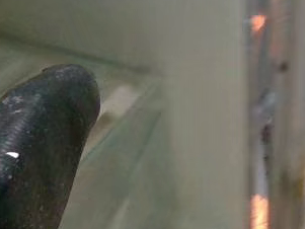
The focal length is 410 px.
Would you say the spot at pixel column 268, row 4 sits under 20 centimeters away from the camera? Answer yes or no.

no

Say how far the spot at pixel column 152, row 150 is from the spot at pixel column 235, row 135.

8.3 centimeters

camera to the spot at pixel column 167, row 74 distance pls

38.1 centimeters

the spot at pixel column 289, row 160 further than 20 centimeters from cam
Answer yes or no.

yes

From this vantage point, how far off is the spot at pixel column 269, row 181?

41.5 centimeters

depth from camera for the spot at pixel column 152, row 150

41.1 centimeters

